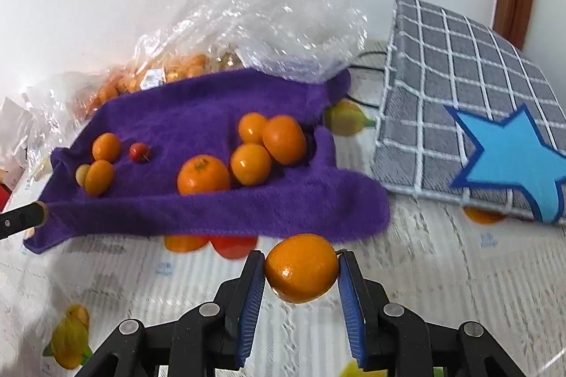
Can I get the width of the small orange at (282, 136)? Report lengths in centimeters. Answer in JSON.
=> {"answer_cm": 3.1}
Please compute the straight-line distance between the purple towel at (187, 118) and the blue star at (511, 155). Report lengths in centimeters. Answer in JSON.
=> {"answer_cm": 35.8}
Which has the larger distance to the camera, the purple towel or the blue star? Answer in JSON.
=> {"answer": "purple towel"}
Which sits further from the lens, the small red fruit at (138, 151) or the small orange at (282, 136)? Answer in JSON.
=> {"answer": "small red fruit"}
